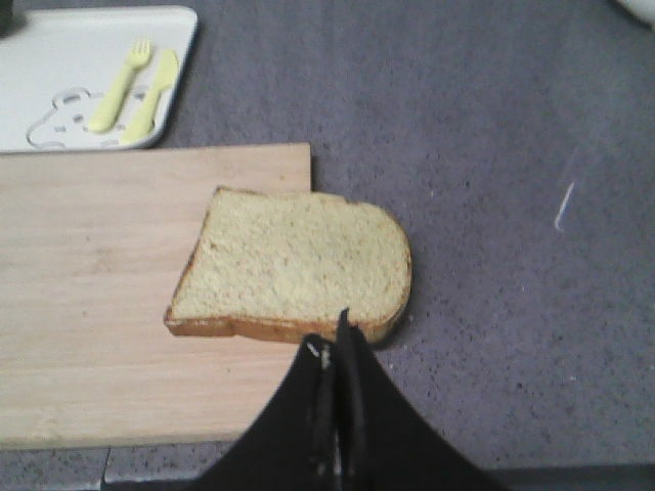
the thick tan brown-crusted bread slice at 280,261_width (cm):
14.0
